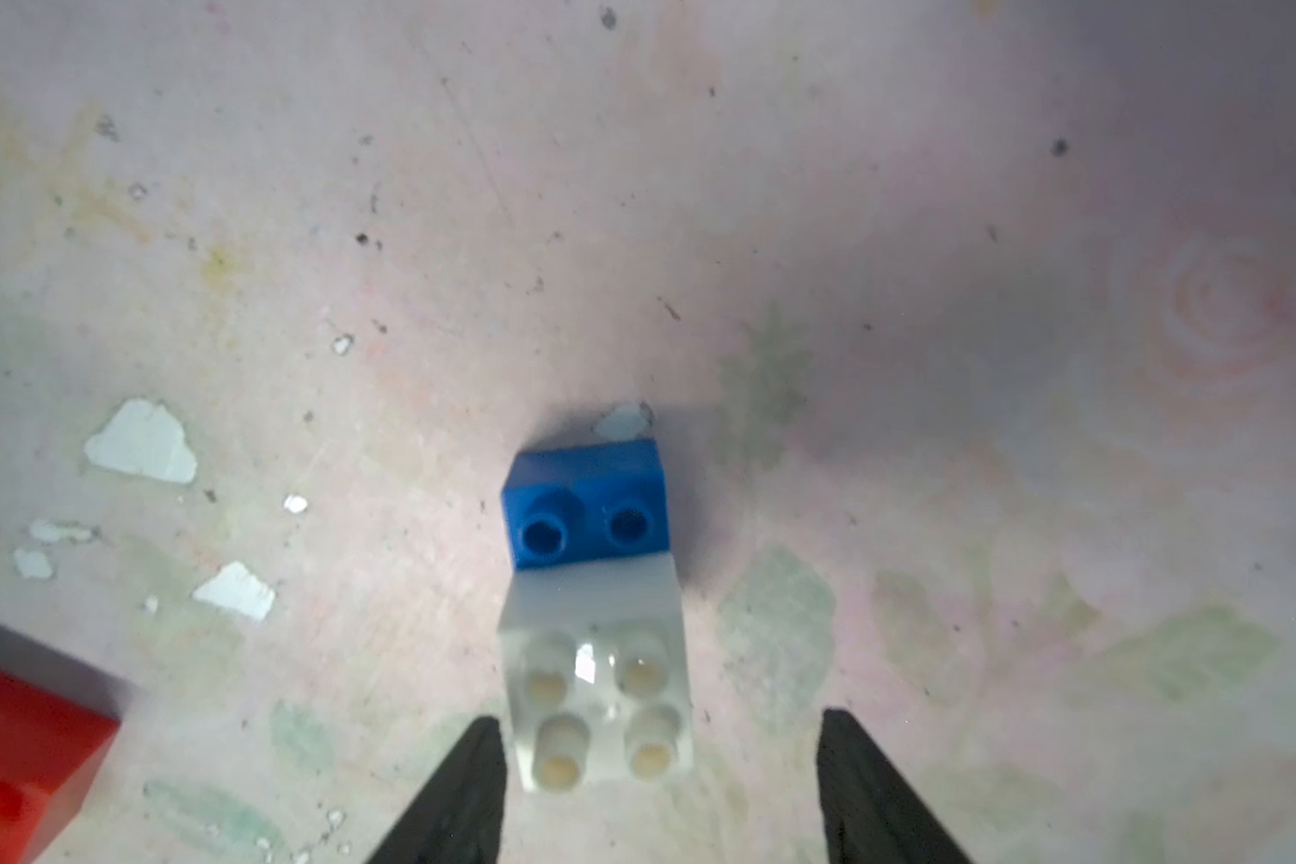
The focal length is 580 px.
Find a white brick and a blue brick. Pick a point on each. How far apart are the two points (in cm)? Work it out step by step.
White brick: pixel (599, 695), depth ≈ 10.2 cm
Blue brick: pixel (587, 512), depth ≈ 11.3 cm
Offset in the image plane ≈ 2.8 cm
Depth offset = 11.3 - 10.2 = 1.1 cm
Total distance = √(offset in the image plane² + depth offset²) = √(2.8² + 1.1²) = 3.0 cm
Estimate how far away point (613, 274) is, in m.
0.123
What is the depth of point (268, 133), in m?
0.112
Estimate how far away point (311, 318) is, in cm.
12.1
